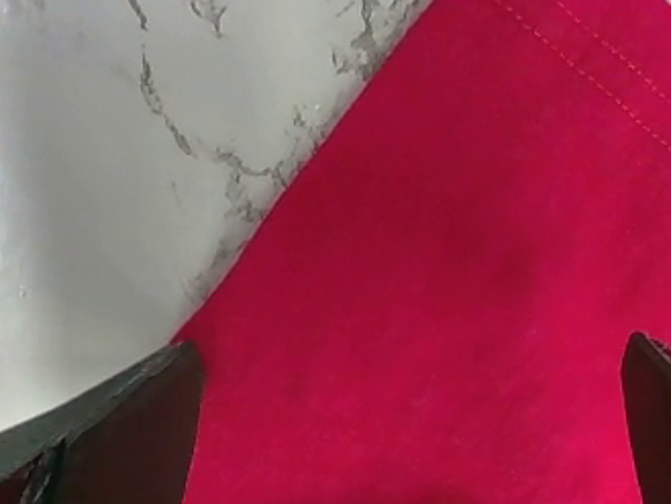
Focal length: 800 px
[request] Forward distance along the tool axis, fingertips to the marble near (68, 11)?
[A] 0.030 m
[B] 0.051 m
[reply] A
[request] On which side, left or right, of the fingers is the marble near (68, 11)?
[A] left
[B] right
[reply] A
